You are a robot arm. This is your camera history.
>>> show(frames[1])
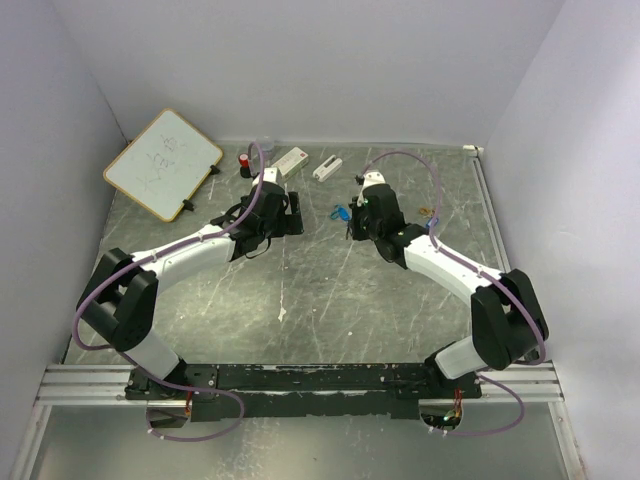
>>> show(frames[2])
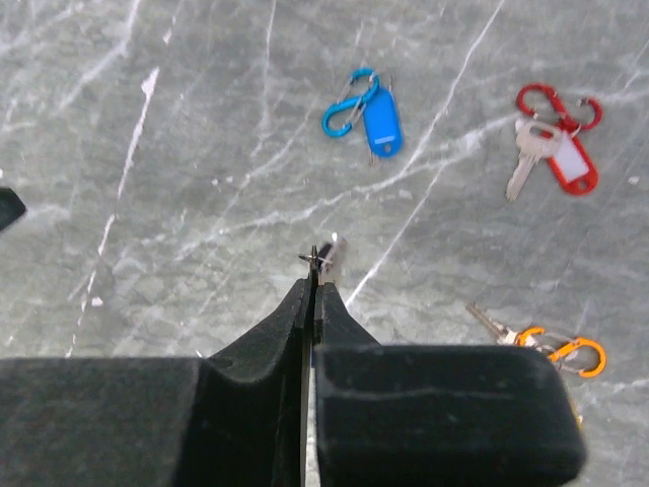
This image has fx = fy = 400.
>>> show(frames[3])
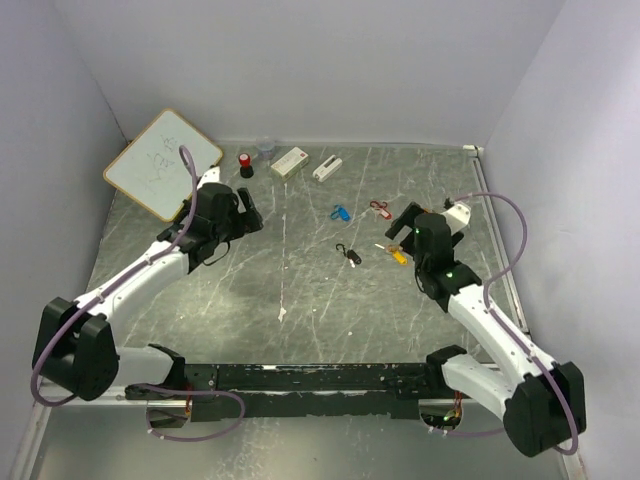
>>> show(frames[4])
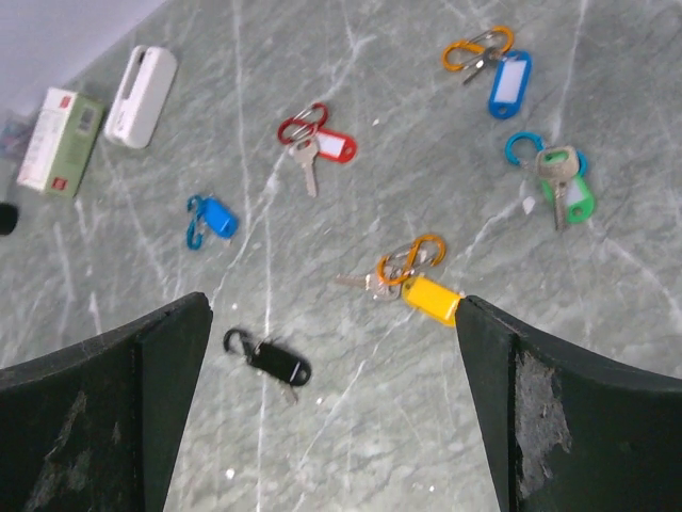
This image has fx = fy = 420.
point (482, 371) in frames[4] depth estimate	121 mm
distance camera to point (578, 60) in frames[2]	257 mm
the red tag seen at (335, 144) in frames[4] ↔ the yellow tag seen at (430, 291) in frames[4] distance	143 mm
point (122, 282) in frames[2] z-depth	284 mm
